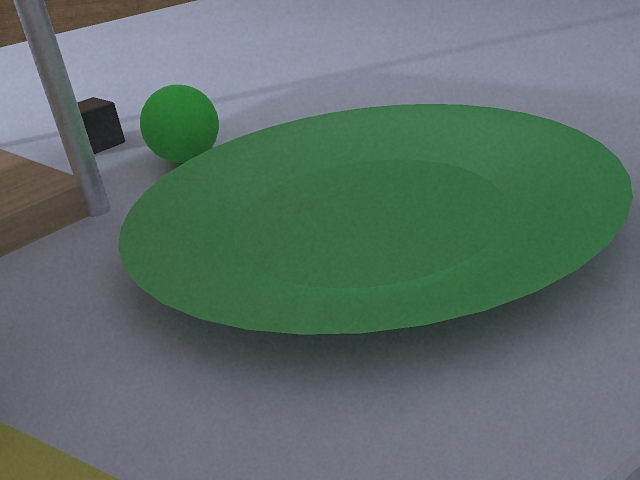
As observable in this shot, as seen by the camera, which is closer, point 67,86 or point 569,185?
point 569,185

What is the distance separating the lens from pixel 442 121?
312mm

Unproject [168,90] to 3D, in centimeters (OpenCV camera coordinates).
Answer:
(-7.5, -7.4, 32.9)

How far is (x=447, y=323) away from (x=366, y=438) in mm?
50

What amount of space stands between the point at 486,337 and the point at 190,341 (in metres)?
0.090

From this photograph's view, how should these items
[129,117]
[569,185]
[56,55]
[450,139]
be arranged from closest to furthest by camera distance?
1. [569,185]
2. [56,55]
3. [450,139]
4. [129,117]

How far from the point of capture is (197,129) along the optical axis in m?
0.328

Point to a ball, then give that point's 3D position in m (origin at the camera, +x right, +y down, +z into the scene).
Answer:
(179,123), at (-0.068, -0.057, 0.324)

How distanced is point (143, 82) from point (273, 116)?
171 mm

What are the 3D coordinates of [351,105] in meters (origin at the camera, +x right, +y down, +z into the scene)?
(0.019, -0.080, 0.395)

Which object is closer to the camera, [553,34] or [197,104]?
[197,104]

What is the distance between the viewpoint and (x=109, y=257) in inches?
10.50

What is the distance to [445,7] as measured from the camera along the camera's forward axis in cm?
61.1

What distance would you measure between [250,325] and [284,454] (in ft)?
0.122

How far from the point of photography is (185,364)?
199mm

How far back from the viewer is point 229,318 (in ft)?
0.616

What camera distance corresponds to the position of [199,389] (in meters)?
0.188

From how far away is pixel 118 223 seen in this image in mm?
294
